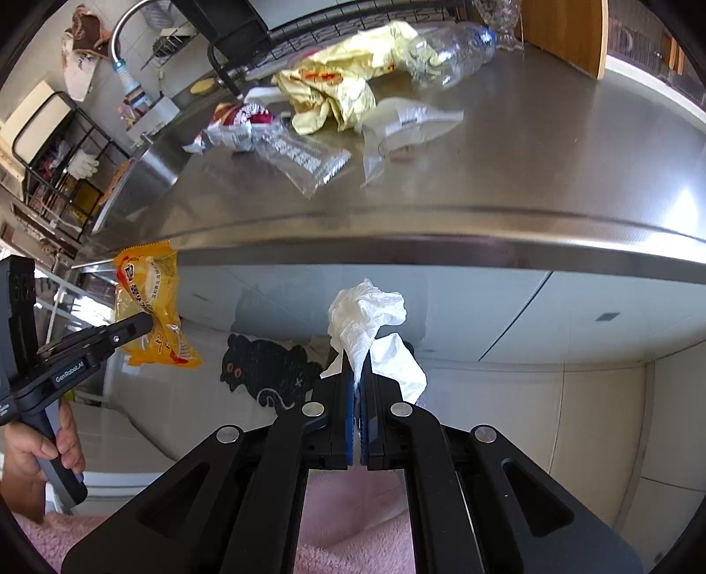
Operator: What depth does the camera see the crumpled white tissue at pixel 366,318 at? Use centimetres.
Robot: 12.1 centimetres
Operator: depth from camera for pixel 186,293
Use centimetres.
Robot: 52.6 centimetres
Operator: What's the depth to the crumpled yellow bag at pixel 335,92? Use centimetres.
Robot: 18.6 centimetres
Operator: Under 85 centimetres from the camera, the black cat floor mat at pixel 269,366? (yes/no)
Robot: No
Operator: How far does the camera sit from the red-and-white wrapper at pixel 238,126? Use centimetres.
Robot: 20.6 centimetres
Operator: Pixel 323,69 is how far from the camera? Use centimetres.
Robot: 17.5 centimetres
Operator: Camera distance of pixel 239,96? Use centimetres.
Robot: 37.1 centimetres
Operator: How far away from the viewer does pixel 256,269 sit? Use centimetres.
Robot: 30.5 centimetres
